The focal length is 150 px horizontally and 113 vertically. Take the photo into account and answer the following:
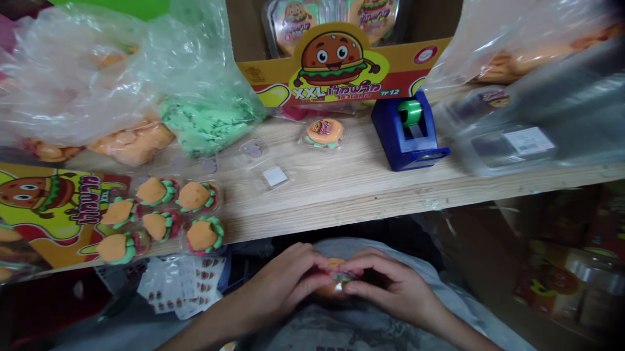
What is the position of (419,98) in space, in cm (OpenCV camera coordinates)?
(14.4, -14.0, 21.2)

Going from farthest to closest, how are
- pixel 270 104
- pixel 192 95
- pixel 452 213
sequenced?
pixel 452 213 → pixel 192 95 → pixel 270 104

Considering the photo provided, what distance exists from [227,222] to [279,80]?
1.025 feet

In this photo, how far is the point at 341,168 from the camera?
27.6cm

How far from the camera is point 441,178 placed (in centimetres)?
24.3

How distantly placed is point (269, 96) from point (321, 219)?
0.249m

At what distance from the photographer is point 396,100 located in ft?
0.718

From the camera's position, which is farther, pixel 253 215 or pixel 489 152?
pixel 253 215

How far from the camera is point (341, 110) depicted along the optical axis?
265 mm

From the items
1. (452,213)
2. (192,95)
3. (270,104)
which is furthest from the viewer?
(452,213)

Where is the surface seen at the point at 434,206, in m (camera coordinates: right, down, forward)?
(0.181, 0.066, 0.234)

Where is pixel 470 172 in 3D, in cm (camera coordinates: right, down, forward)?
(23.4, -0.4, 23.2)

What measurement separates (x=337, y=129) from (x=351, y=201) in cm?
16.0

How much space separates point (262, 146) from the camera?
0.313 metres

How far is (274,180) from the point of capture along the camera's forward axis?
292 millimetres

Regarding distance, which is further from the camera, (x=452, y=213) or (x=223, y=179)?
(x=452, y=213)

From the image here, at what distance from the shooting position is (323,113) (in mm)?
303

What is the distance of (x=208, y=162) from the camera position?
0.324m

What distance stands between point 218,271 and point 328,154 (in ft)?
2.255

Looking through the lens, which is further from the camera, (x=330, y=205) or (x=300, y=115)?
(x=300, y=115)

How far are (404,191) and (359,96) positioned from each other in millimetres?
196

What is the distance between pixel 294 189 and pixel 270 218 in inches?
3.17

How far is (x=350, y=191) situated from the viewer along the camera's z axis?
263mm
